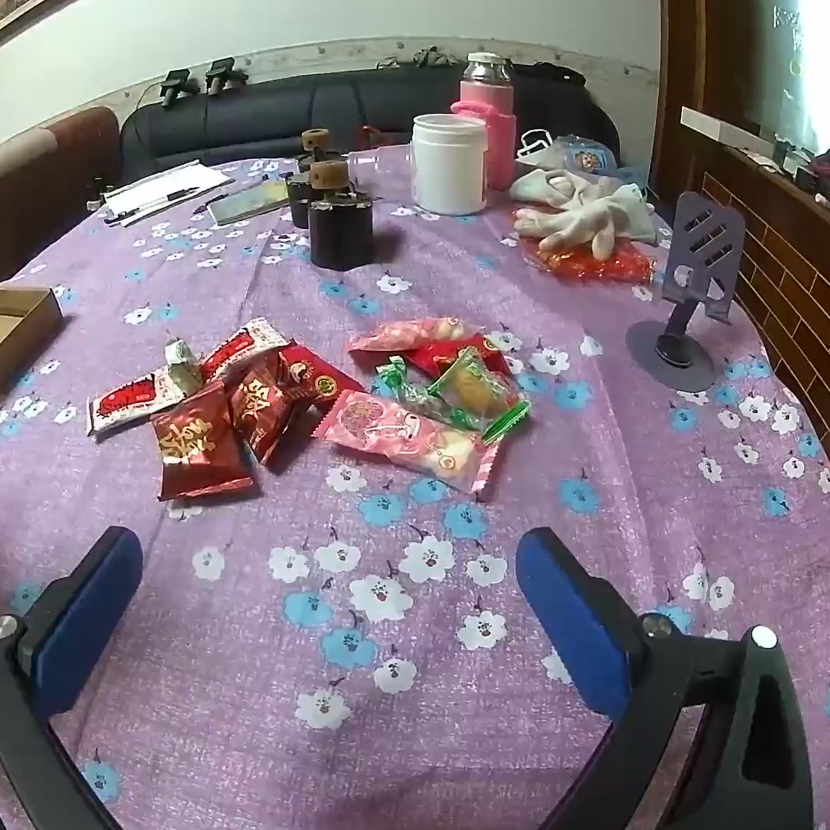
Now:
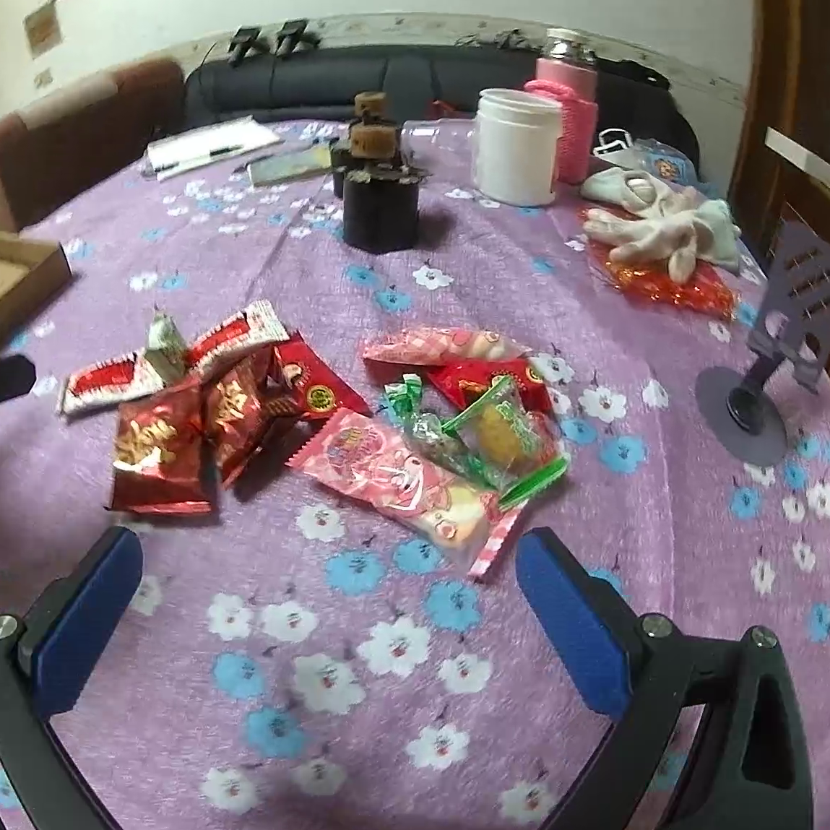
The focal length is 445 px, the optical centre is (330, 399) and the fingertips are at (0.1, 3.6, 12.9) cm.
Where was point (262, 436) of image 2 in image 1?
[287, 418]
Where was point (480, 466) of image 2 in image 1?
[462, 415]
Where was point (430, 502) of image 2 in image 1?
[431, 444]
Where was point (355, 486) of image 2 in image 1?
[370, 443]
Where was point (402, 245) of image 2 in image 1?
[363, 260]
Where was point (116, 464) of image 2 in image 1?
[165, 460]
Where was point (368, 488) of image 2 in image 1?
[380, 443]
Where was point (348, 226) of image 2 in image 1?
[315, 250]
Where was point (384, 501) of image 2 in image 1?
[395, 449]
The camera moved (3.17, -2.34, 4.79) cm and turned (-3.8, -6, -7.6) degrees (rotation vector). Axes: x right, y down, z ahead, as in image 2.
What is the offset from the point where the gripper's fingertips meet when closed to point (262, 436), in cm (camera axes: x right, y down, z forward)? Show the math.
Match in image 1: (287, 418)
Lens distortion: small
With the camera's turn undone = (287, 418) rotated by (3.8, 6, 7.6) degrees = (333, 386)
Disparity in x = 333 - 262 = 71 px
Pixels from centre = 333 - 330 = 3 px
Depth = (focal length * move right - pixels from centre * move ahead) / disparity = (445 * 3.17 - 3 * 4.79) / 71 = (1410.65 - 14.37) / 71 = 1396.28 / 71 = 19.7 cm
Right of the camera = (x - centre x) * depth / focal length = (262 - 330) * 19.7 / 445 = -3.0 cm
Down from the camera = (y - centre y) * depth / focal length = (436 - 399) * 19.7 / 445 = 1.6 cm
From the fingertips = (right, down, depth) - fingertips = (-3.0, 1.6, 19.7) - (0.1, 3.6, 12.9) = (-3.1, -2.0, 6.8) cm
Between the fingers? no
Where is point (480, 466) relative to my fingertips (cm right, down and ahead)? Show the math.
Match in image 1: (462, 415)
Lens distortion: small
With the camera's turn undone = (462, 415) rotated by (3.8, 6, 7.6) degrees = (513, 407)
Disparity in y = 407 - 466 = -59 px
Pixels from centre = 407 - 399 = 8 px
Depth = (focal length * move down - pixels from centre * move ahead) / disparity = (445 * (-2.34) - 8 * 4.79) / (-59) = (-1041.3 - 38.32) / (-59) = -1079.62 / (-59) = 18.3 cm
Right of the camera ~ 6.5 cm
Down from the camera ~ 2.9 cm
From the fingertips = (right, down, depth) - fingertips = (6.5, 2.9, 18.3) - (0.1, 3.6, 12.9) = (6.4, -0.7, 5.4) cm
Between the fingers? no
